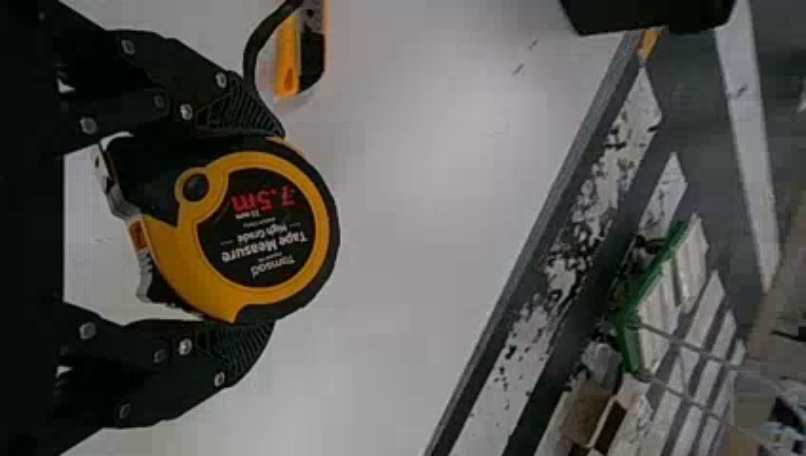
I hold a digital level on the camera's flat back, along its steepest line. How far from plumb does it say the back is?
51°

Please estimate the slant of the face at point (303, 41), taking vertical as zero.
69°

